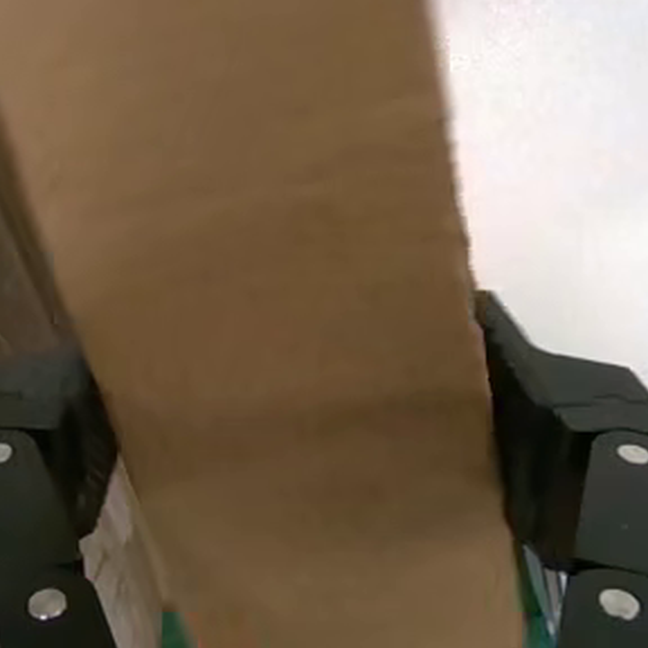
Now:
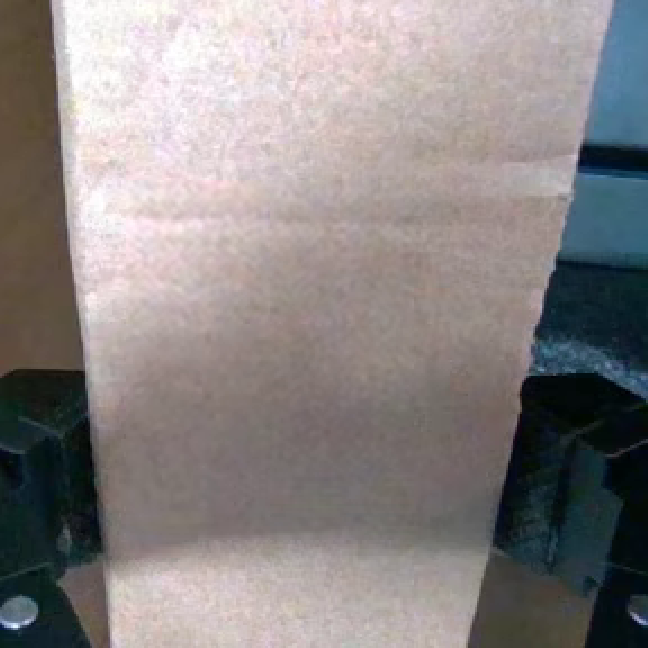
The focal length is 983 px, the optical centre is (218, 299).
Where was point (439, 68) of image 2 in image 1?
moved
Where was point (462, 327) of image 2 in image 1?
moved
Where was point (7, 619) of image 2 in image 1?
on the gripper
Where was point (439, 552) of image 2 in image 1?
moved
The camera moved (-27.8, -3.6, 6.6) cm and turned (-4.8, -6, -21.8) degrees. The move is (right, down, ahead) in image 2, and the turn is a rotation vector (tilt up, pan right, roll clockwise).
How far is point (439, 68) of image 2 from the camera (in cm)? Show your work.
In image 1: it moved, so can't triangulate
Depth by eye ≈ 10.4 cm
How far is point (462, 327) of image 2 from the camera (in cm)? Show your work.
In image 1: it moved, so can't triangulate
Depth by eye ≈ 12.2 cm
